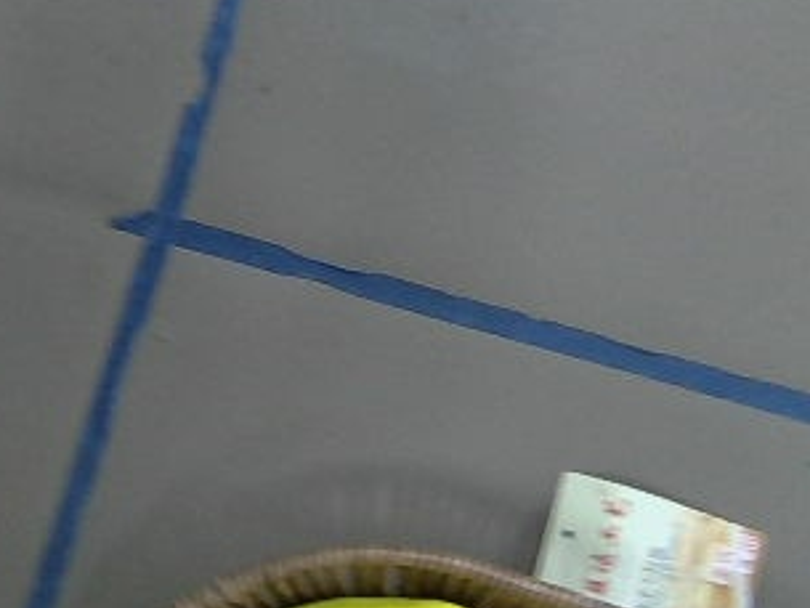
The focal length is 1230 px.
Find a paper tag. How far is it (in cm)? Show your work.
Location: (622, 545)
Endpoints: (551, 522), (753, 589)
Size in the image = sqrt((753 - 551)^2 + (589 - 522)^2) = 213 px
Real size: about 7.2 cm
Distance = focal length * real size / size in the image = 1230 * 7.2 / 213 = 41.6 cm
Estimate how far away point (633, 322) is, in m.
0.43
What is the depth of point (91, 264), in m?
0.43
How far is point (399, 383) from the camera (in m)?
0.43
